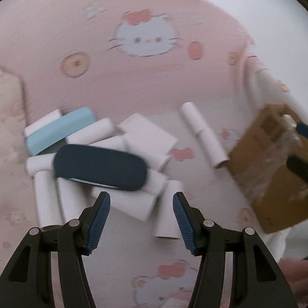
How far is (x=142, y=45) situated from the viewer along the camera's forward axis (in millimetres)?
312

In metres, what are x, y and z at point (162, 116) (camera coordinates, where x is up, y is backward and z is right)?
(0.106, -0.399, 0.023)

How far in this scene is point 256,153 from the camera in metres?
0.259

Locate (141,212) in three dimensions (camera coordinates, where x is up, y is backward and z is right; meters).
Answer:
(-0.093, -0.217, -0.019)

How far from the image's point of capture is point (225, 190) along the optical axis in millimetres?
302

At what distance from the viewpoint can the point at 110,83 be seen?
33.1 cm

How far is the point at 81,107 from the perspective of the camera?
0.958 ft

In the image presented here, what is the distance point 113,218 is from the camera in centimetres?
22.4

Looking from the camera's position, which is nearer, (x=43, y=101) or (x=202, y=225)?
(x=202, y=225)

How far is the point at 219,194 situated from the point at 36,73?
0.526m

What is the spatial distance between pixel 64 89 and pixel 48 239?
34.8cm

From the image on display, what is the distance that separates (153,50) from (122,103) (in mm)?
179

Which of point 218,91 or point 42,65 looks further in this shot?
point 218,91

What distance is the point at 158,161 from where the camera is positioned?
273 millimetres

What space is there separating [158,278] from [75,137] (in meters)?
0.308

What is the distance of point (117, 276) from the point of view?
0.548ft
